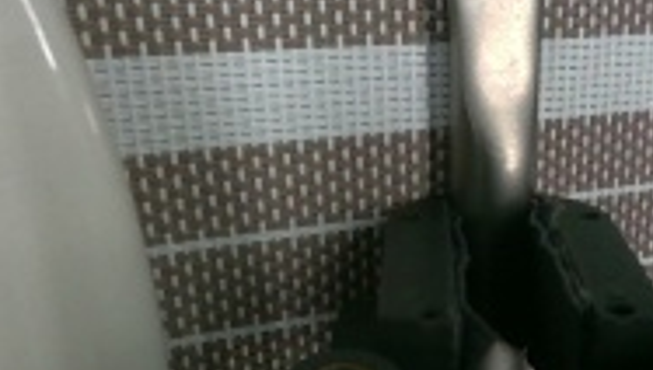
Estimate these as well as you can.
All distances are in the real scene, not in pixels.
line length pixel (434, 242) to pixel (172, 137): 33 millimeters.
pixel (305, 43) to pixel (577, 364) straight line: 49 millimeters.
far object pixel (305, 43) vs pixel (577, 364): Pixel (305, 43).
